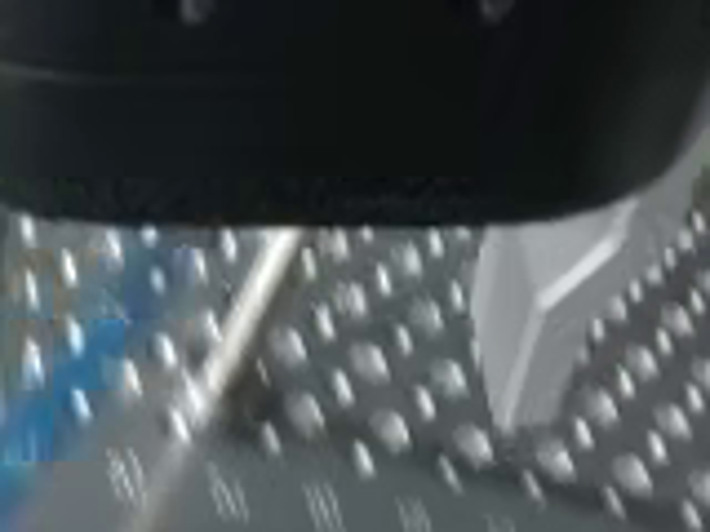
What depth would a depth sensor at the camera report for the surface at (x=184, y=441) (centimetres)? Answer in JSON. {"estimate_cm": 25.3}
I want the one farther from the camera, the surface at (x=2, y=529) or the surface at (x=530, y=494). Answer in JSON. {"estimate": "surface at (x=530, y=494)"}
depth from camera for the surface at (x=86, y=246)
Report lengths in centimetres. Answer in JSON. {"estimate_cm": 28.5}
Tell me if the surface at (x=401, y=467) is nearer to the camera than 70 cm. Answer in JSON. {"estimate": true}
